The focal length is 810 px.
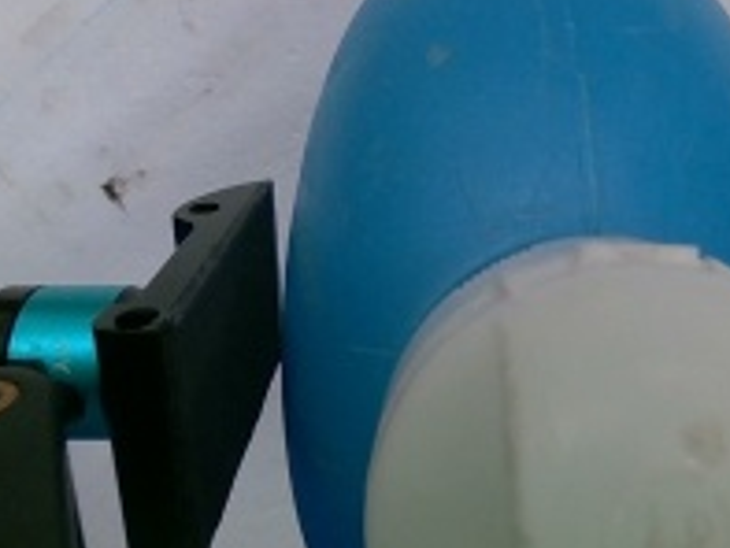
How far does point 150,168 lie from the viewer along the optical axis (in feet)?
0.778

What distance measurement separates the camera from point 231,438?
0.315ft

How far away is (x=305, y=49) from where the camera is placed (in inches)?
9.09

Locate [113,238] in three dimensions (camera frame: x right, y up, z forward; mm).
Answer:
(-72, 11, 240)

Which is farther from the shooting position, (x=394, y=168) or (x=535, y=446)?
(x=394, y=168)

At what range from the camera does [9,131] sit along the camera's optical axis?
23.9cm

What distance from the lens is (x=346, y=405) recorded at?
0.275 ft

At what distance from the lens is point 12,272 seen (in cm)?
24.3

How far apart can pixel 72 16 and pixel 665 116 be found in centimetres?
19.9

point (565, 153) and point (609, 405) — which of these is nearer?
point (609, 405)

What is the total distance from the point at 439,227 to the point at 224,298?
0.092 feet

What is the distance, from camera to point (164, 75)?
0.768 feet

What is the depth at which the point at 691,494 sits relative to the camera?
51 mm

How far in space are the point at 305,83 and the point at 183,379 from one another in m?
0.163

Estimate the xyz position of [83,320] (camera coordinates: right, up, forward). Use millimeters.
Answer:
(-30, -5, 90)

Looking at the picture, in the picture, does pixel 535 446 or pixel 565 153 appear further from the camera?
pixel 565 153

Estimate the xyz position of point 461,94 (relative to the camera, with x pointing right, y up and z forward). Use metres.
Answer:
(0.010, 0.019, 0.083)

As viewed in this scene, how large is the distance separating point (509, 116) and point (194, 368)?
0.041m

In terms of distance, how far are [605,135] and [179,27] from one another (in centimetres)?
18.0

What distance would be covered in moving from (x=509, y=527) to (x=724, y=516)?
0.045ft

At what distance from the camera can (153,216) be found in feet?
0.783
